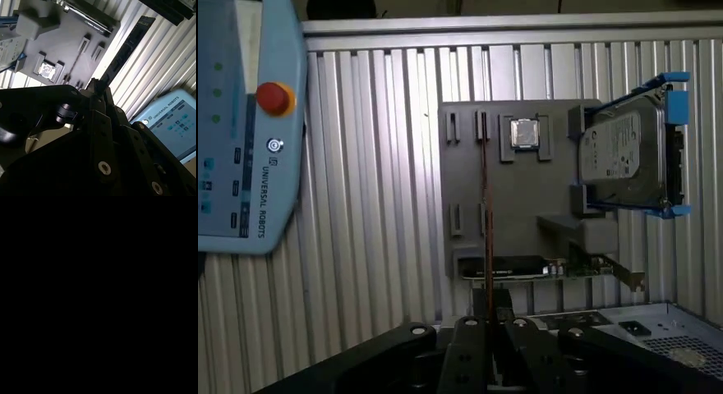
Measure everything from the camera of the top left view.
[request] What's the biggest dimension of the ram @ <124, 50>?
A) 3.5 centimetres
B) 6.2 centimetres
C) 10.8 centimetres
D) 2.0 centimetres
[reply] B)
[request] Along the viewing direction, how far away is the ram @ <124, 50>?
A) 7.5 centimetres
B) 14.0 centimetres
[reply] B)
